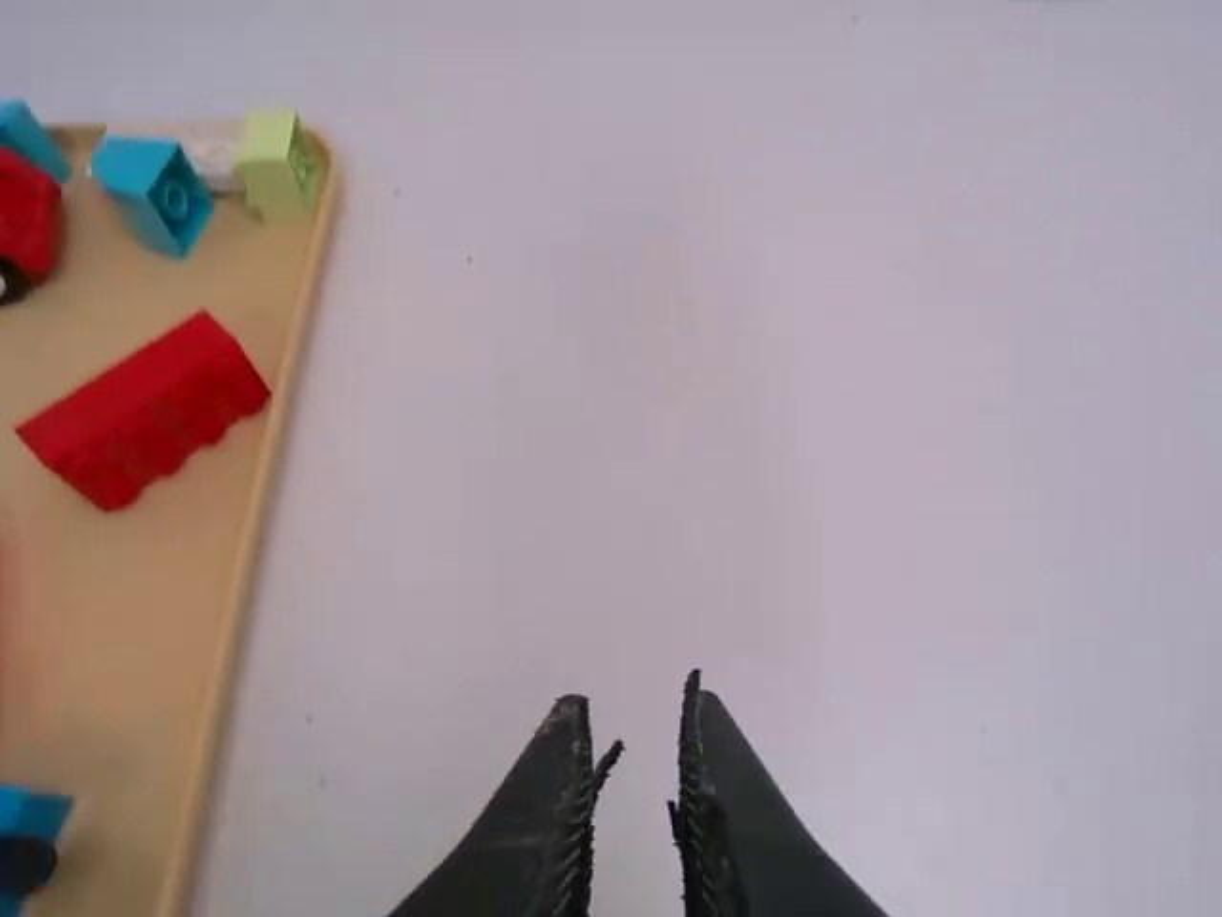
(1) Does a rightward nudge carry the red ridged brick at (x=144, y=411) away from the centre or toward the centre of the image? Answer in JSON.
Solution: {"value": "toward the centre"}
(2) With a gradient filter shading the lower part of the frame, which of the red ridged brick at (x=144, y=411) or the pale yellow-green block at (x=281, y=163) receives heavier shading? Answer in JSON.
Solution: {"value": "the red ridged brick"}
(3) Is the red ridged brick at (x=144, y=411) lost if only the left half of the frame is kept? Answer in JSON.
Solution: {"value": "no"}
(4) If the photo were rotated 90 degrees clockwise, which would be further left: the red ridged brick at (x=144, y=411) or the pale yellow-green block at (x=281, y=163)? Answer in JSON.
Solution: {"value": "the red ridged brick"}
